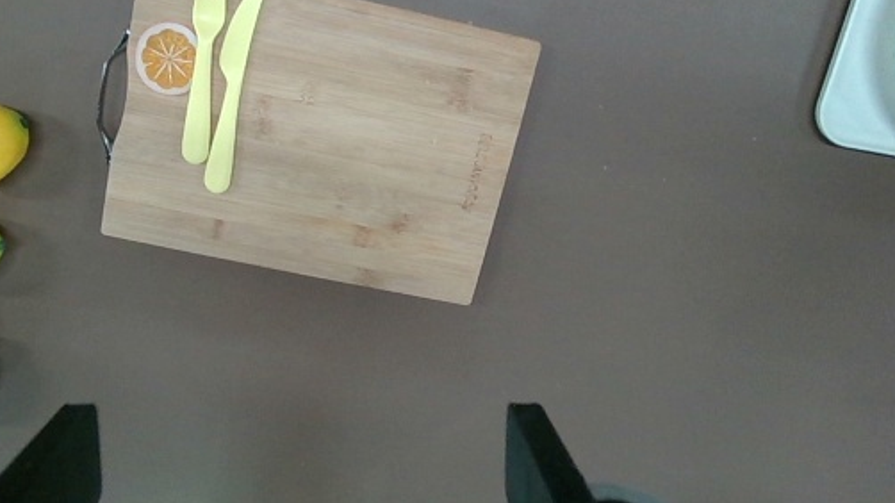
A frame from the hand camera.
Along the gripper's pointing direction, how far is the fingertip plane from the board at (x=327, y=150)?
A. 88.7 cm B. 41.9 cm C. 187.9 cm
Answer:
B.
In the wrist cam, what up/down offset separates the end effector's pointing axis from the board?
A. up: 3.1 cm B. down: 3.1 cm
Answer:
A.
